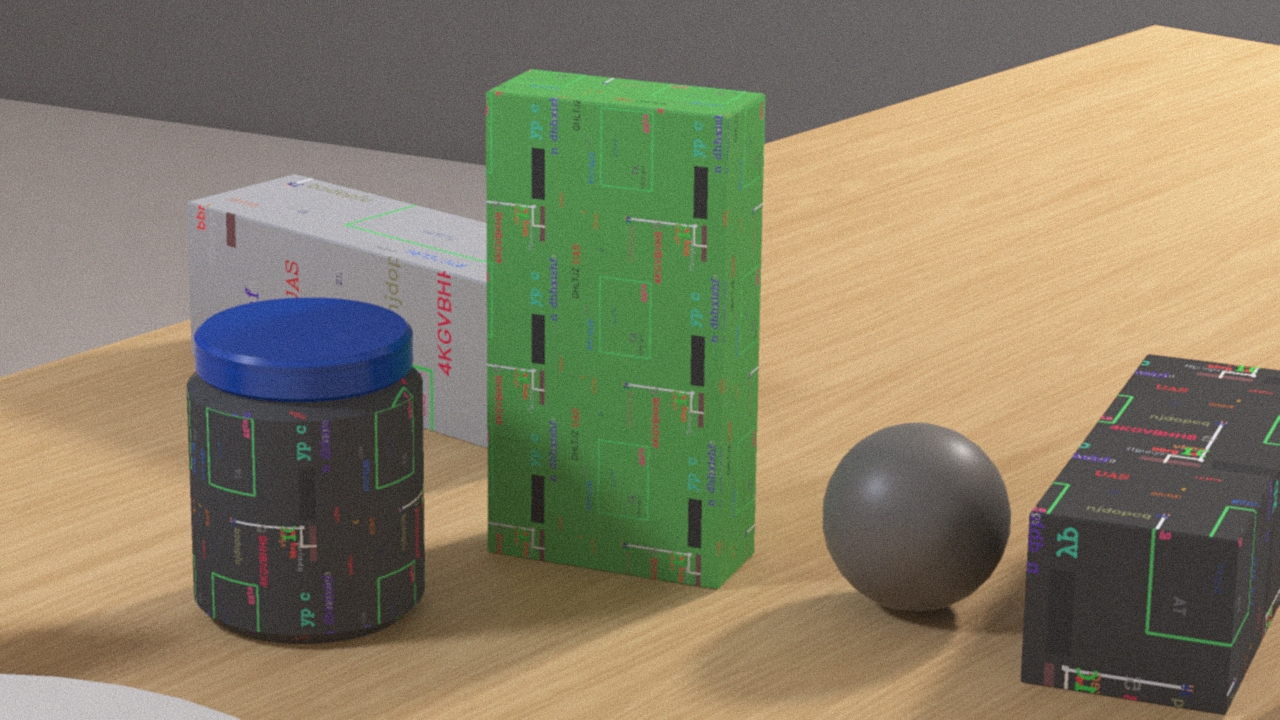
The ball seen at (916, 517) — depth in mm? -> roughly 1083 mm
What's the depth to point (974, 584) in mm? -> roughly 1101 mm
Checking: how far is the jar seen at (306, 469) from my camera right now in mm? -> roughly 1061 mm
Quick one: depth of point (687, 282) in mm? -> roughly 1106 mm
Let me know whether the box seen at (1161, 541) is farther from the camera than 700 mm. Reply YES or NO. -> YES
